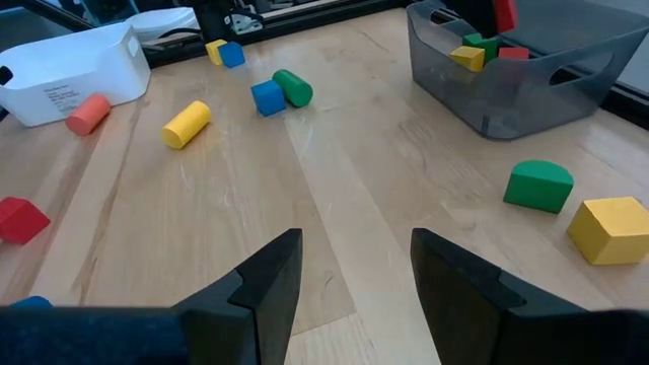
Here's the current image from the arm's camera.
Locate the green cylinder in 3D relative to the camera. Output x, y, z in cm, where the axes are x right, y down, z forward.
(-3.5, -11.7, 39.5)
